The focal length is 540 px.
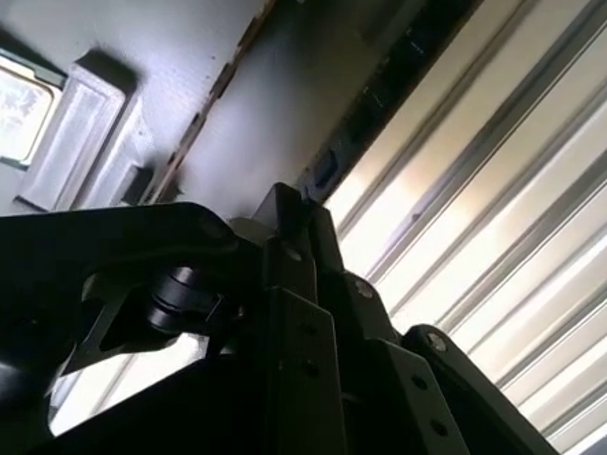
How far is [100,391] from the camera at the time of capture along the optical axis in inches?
9.35

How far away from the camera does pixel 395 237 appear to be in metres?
0.201

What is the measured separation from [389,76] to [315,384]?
0.095 metres

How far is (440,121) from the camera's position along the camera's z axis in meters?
0.180

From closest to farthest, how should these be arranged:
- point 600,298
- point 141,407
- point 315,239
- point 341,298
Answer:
point 141,407 → point 341,298 → point 315,239 → point 600,298

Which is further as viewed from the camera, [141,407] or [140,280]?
[140,280]

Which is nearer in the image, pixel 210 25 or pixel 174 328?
pixel 174 328

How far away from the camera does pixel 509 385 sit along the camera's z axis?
0.237 m

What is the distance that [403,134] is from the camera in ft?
0.597

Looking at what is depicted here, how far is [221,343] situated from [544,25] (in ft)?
0.447

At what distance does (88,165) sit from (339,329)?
105mm

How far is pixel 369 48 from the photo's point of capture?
0.161 m

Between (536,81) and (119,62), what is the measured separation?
13.0 centimetres

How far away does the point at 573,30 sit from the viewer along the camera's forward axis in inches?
6.60

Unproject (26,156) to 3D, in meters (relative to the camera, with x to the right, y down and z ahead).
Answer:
(-0.089, -0.023, 0.170)

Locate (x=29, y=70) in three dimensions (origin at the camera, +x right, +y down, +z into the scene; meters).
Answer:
(-0.082, -0.047, 0.158)

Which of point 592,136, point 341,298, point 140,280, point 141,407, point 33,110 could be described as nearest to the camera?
point 141,407

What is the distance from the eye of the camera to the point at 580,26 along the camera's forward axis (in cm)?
16.7

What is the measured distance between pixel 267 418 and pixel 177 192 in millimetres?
126

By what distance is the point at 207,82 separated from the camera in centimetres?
16.5

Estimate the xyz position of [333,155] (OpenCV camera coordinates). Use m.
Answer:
(0.008, -0.020, 0.152)

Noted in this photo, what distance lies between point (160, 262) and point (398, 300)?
135 mm

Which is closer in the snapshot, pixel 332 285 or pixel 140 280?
pixel 140 280
